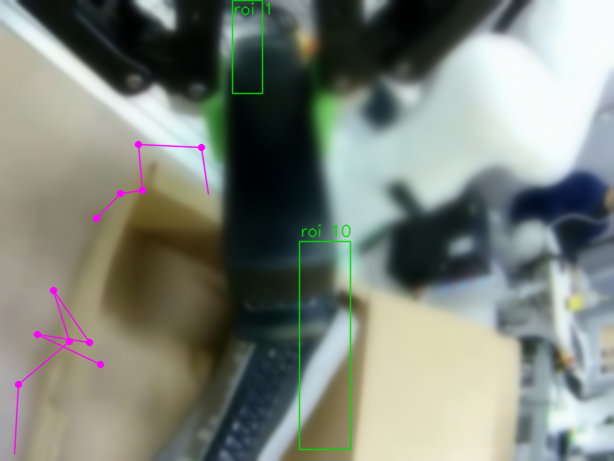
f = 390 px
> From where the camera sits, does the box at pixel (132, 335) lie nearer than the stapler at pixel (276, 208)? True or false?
False
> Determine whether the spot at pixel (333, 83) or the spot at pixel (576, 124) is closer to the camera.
spot at pixel (333, 83)
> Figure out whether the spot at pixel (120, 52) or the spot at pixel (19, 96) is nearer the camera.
spot at pixel (120, 52)
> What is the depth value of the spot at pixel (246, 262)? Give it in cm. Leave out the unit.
9.3
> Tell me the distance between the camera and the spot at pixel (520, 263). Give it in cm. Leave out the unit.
201.0
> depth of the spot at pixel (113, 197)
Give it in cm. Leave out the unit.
25.5
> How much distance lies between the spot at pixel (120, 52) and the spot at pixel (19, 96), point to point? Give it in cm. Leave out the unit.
21.3
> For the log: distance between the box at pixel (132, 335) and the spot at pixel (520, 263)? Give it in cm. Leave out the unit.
222.6
